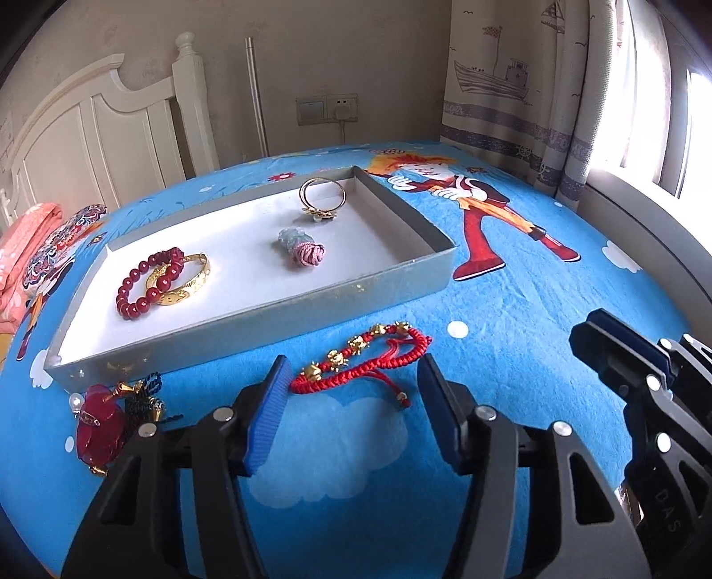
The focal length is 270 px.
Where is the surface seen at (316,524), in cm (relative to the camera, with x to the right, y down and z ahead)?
(-1.5, 9.2, 8.0)

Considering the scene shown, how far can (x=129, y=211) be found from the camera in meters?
0.338

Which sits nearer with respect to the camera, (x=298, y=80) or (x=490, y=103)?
(x=490, y=103)

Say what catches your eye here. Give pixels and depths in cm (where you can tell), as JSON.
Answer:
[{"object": "red bead bracelet", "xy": [147, 280]}, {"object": "gold bangle", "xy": [182, 280]}, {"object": "pink-and-green knotted charm", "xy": [302, 249], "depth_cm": 18.1}, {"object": "headboard", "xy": [111, 133]}, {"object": "grey tray", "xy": [284, 311], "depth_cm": 13.3}]

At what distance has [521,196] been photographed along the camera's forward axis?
0.972 ft

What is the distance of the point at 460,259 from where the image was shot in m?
0.197

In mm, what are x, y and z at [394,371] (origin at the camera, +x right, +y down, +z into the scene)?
(20, 39, 133)

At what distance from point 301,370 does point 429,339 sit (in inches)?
2.67

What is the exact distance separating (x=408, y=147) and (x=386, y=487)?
53.4cm

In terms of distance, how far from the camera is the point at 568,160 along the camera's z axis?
0.881 ft

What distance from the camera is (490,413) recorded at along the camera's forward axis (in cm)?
7.3

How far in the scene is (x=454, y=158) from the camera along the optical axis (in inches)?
16.45

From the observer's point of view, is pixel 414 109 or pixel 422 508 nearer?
pixel 422 508

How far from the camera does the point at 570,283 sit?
172mm

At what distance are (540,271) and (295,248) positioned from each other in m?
0.191

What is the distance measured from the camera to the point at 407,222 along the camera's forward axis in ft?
0.658

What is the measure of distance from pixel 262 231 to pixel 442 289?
0.160m

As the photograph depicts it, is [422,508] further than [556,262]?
No
